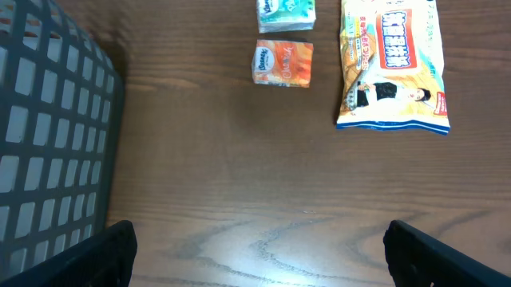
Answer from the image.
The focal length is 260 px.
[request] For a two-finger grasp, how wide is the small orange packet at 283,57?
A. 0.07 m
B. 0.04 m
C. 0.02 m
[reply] A. 0.07 m
